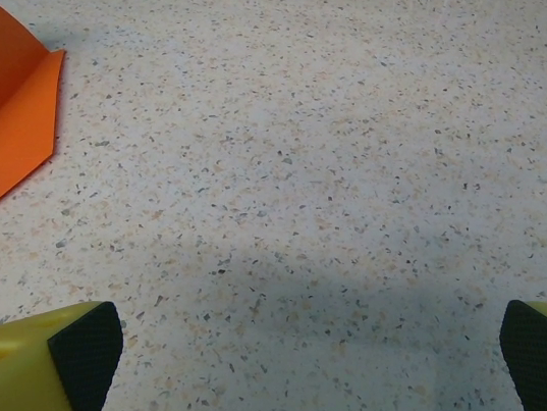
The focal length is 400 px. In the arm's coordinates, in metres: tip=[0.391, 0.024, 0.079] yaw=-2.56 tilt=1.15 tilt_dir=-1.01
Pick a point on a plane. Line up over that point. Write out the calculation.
Plane: pixel (9, 109)
Spot straight below the gripper: (299, 389)
Gap right in the image: about -0.169 m
Gap up in the image: about 0.140 m
Image right, in the arm's axes = (cos(yaw), sin(yaw)) = (cos(-2.56), sin(-2.56)) = (-0.836, -0.549)
Image up, in the arm's axes = (-sin(yaw), cos(yaw)) = (0.549, -0.836)
Move = gap right * image right + gap up * image up = -0.169 * (-0.836, -0.549) + 0.140 * (0.549, -0.836) = (0.218, -0.024) m
New position = tip + move = (0.391, 0.024) + (0.218, -0.024) = (0.609, 0.000) m
Length of the move = sqrt(0.218^2 + (-0.024)^2) = 0.219 m
Lined up before moving (within 0.02 m)? 0.219 >= 0.02, so no
